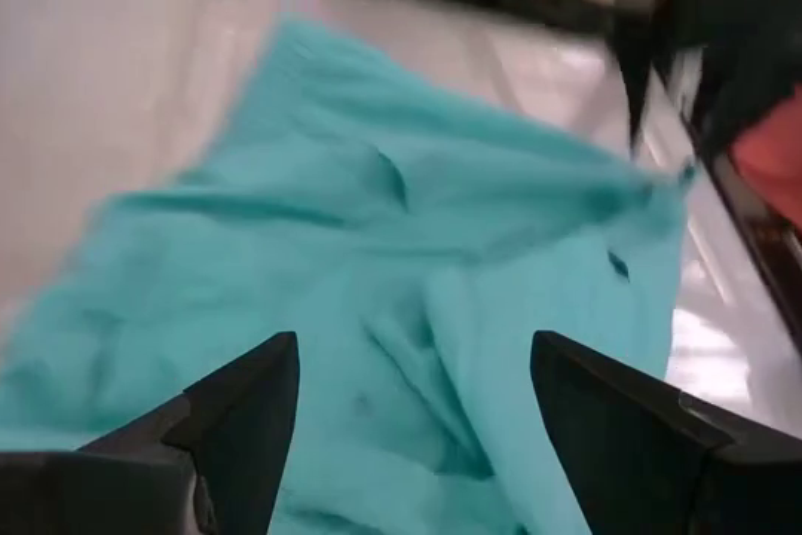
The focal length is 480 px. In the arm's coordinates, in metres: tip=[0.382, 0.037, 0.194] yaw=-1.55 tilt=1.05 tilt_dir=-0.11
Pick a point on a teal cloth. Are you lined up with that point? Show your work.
Teal cloth: pixel (397, 223)
Where the gripper would land if lowered vertically: (313, 525)
Error right in the image ≈ 0.045 m
Error up in the image ≈ 0.208 m
Image right, in the arm's axes = (cos(yaw), sin(yaw)) = (cos(-1.55), sin(-1.55)) = (0.021, -1.000)
Image up, in the arm's axes = (-sin(yaw), cos(yaw)) = (1.000, 0.021)
Move = error right · image right + error up · image up = 0.045 · (0.021, -1.000) + 0.208 · (1.000, 0.021) = (0.209, -0.041) m
Goal = tip + move = (0.382, 0.037) + (0.209, -0.041) = (0.591, -0.004) m
Distance to move = √(0.209² + (-0.041)²) = 0.213 m
Lined up (within 0.02 m)? 0.213 ≥ 0.02, so no
